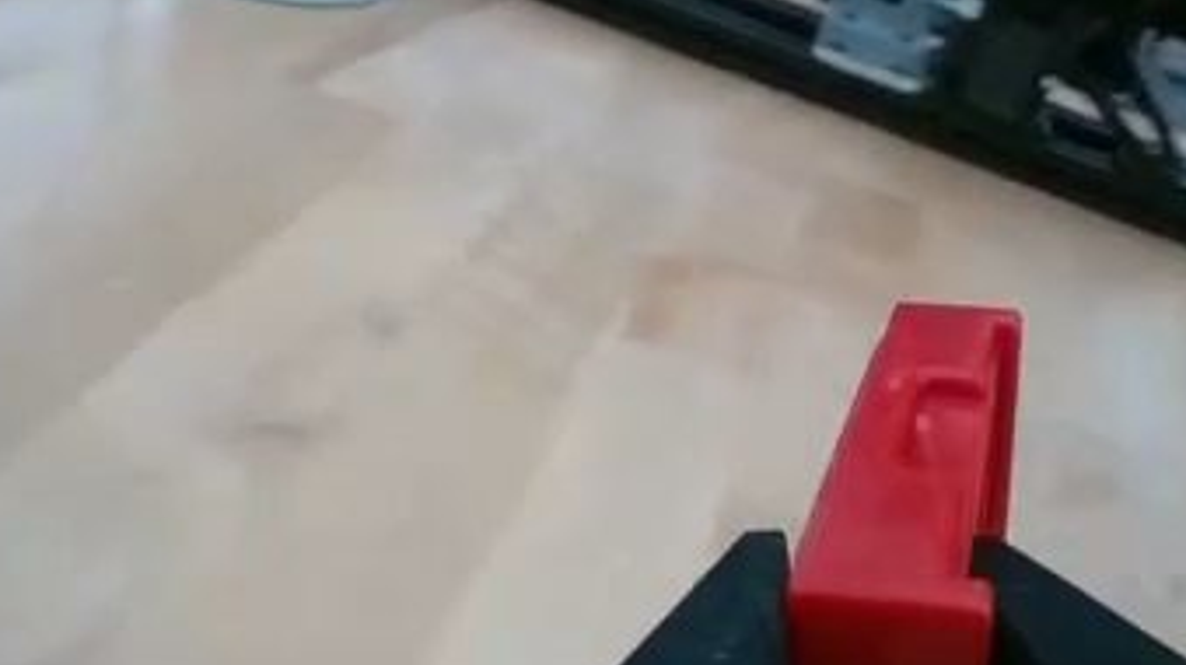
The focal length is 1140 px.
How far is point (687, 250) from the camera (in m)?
0.372
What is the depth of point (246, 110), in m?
0.354
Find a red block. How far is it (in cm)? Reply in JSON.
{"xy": [904, 593], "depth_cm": 8.5}
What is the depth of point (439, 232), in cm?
33.5
